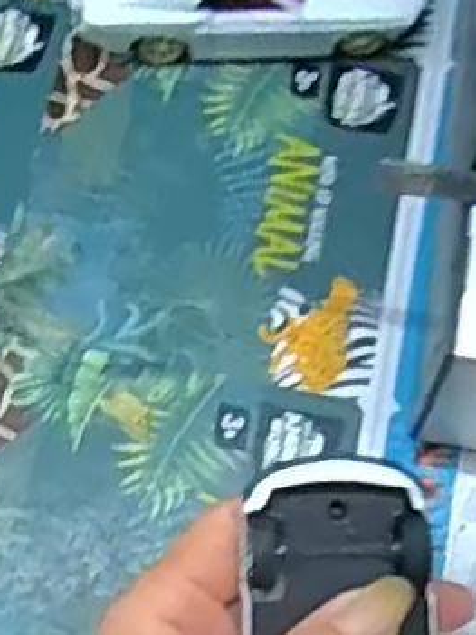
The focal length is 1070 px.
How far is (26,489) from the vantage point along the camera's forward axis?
1.194 ft

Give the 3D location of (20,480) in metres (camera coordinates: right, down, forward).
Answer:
(-0.075, 0.056, 0.365)

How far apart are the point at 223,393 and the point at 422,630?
0.401ft

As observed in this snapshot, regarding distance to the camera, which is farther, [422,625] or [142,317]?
[142,317]

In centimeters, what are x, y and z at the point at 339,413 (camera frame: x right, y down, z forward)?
(3.6, 3.4, 37.4)

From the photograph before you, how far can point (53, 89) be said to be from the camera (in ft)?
1.41

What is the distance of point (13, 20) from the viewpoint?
44.1cm

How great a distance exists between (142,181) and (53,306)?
59mm

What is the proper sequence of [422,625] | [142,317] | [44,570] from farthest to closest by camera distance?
[142,317], [44,570], [422,625]

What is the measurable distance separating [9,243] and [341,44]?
0.484 ft

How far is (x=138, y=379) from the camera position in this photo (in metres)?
0.38

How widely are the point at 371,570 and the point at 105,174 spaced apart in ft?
0.64

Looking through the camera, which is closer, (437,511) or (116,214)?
(437,511)

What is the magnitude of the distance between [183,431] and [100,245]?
0.08 m

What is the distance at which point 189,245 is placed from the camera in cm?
39.8

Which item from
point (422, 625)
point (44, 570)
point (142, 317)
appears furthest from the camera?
point (142, 317)

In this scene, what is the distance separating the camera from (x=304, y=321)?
1.276 ft

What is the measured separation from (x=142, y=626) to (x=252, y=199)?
0.607 ft

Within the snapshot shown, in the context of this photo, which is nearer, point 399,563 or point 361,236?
point 399,563

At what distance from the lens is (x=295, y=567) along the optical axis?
0.29 meters

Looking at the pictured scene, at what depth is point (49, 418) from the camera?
37.4 centimetres

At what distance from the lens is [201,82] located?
43.0cm

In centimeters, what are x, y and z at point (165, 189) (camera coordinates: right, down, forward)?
(-2.7, -4.8, 40.7)
